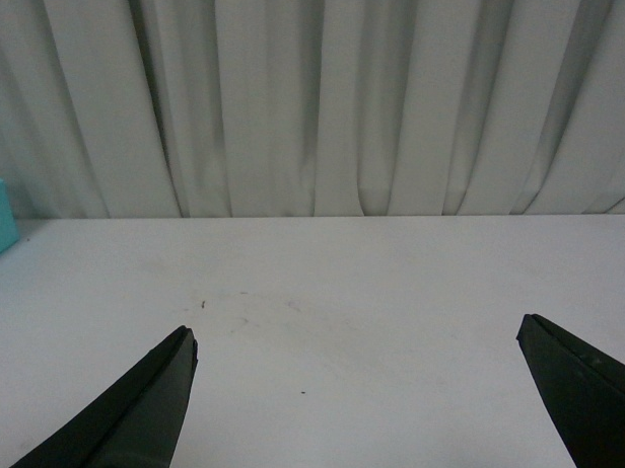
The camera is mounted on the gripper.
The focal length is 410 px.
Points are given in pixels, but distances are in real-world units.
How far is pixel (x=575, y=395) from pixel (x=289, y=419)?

32.3 cm

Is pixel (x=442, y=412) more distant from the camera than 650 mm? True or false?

false

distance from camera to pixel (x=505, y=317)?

48.9 cm

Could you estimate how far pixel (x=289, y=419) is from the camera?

36.4 cm

